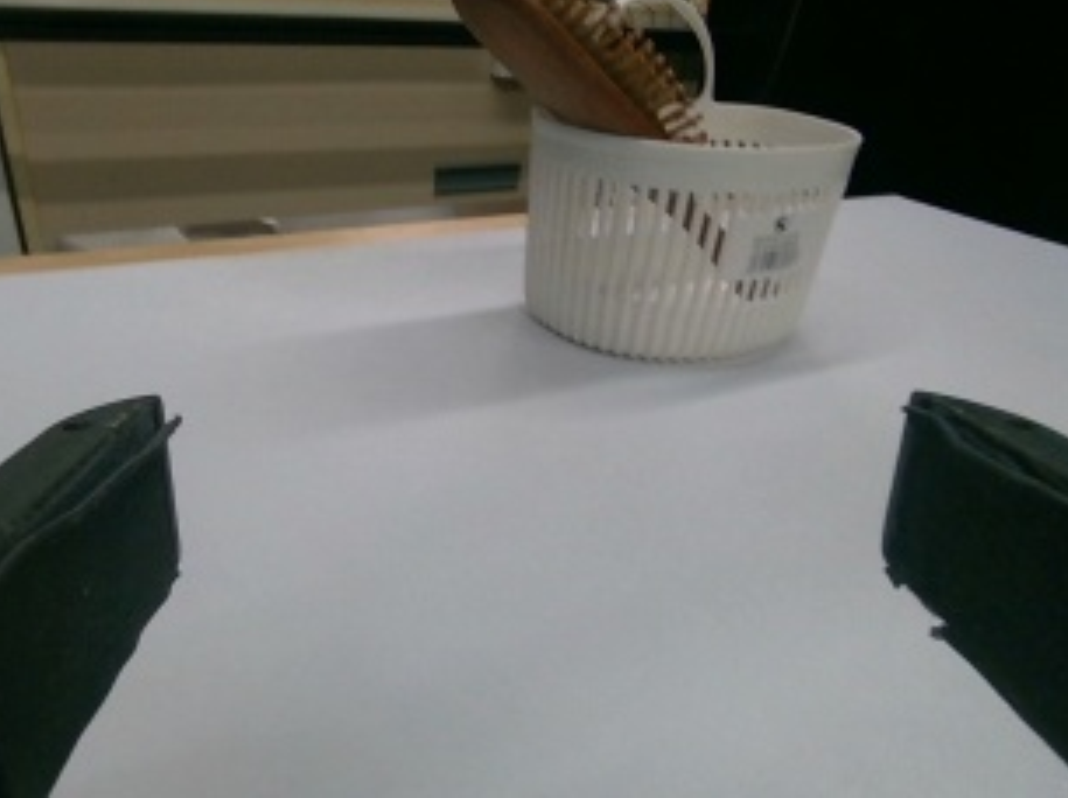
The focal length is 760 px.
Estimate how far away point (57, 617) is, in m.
0.067
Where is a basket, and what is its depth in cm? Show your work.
Pixel: (677, 229)
Opposite edges: (533, 151), (821, 250)
Apparent size = sqrt((821 - 533)^2 + (250 - 151)^2) = 305 px
Physical size: about 14.2 cm
Distance = focal length * physical size / apparent size = 760 * 14.2 / 305 = 35.4 cm
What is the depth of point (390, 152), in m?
1.571
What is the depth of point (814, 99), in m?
1.484
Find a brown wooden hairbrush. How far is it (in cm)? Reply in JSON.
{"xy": [586, 64], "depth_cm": 29.3}
